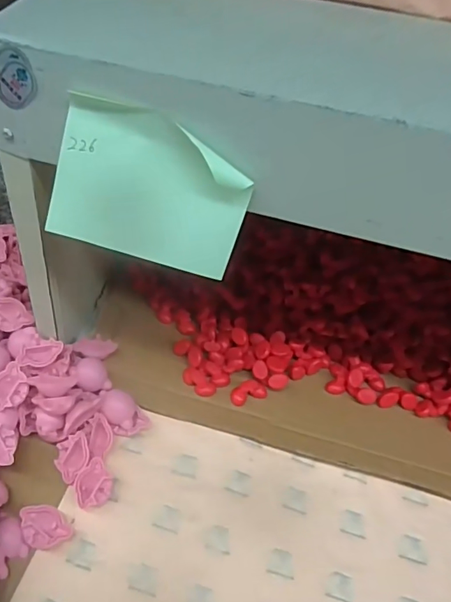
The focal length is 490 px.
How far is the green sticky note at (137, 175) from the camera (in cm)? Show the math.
Edge pixels: (58, 157), (246, 213)
Actual size ≈ 9.8 cm
Apparent size = √((246 - 58)² + (213 - 157)²) = 196 px
Depth = focal length × actual size / apparent size = 490 × 9.8 / 196 = 24.5 cm
